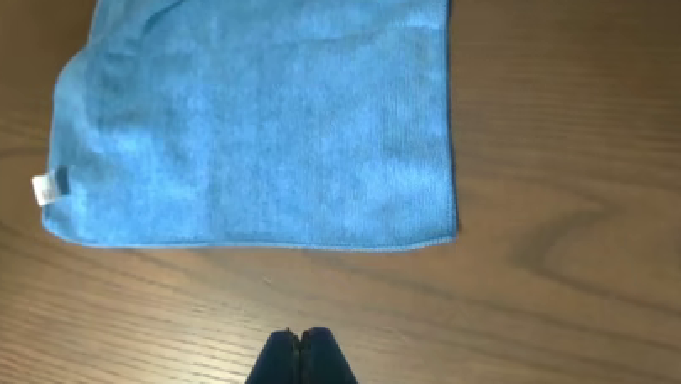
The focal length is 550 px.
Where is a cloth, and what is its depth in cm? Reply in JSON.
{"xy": [251, 132], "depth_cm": 38.6}
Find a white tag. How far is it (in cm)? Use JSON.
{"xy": [46, 182], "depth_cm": 41.1}
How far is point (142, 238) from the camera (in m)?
0.397
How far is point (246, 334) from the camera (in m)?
0.368
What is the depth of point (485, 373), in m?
0.327
